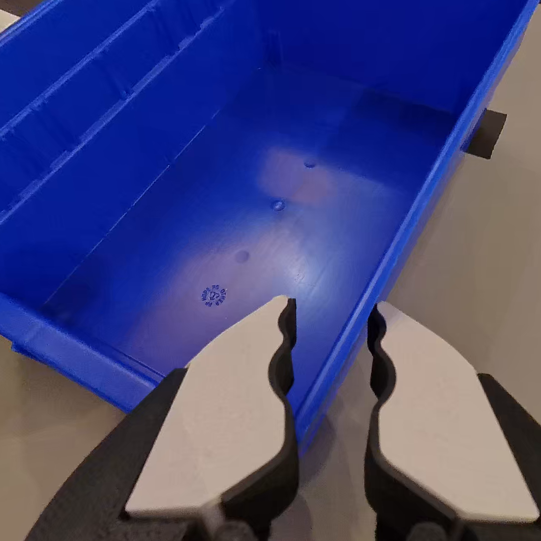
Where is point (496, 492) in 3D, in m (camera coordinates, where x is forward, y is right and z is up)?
(0.055, 0.040, -0.039)

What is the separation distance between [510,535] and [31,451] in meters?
0.23

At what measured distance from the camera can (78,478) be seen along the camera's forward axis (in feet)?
0.23

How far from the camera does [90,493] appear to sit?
6.7 centimetres

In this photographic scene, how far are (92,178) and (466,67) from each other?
0.810 ft

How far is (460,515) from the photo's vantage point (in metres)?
0.05

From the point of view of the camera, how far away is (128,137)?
27.0cm

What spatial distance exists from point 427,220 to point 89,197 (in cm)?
20.6

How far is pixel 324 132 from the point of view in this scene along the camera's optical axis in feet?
0.95

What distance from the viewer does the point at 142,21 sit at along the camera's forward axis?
25.7 cm

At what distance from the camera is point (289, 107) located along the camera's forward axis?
311 mm

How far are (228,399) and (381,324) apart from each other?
52mm

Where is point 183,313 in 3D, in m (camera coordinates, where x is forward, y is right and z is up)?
(0.233, -0.048, -0.028)

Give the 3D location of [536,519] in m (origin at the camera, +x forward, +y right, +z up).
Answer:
(0.051, 0.044, -0.041)

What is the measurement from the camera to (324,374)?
10.8 centimetres

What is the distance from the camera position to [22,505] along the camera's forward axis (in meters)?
0.19
